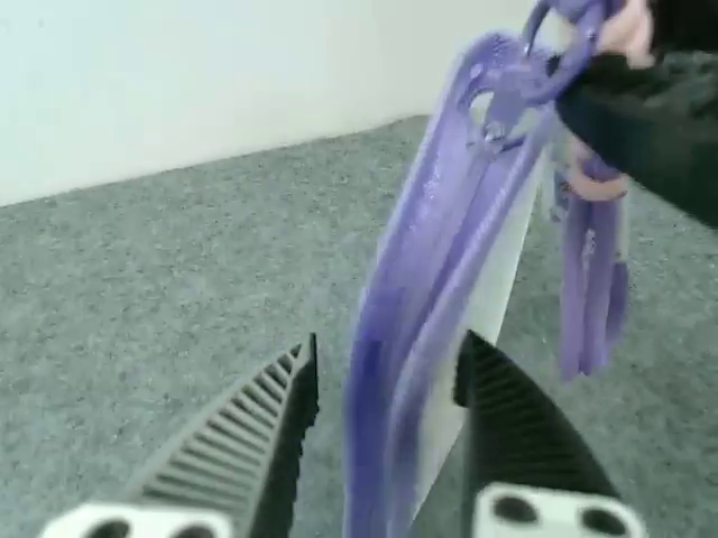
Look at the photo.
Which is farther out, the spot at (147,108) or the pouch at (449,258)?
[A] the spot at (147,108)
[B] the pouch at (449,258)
A

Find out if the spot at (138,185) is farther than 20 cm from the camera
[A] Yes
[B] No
A

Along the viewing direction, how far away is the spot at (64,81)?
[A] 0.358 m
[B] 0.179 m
A

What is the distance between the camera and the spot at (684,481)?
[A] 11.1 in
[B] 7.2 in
A

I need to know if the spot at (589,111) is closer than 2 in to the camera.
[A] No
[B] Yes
A

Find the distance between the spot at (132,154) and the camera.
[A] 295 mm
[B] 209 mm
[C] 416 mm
C

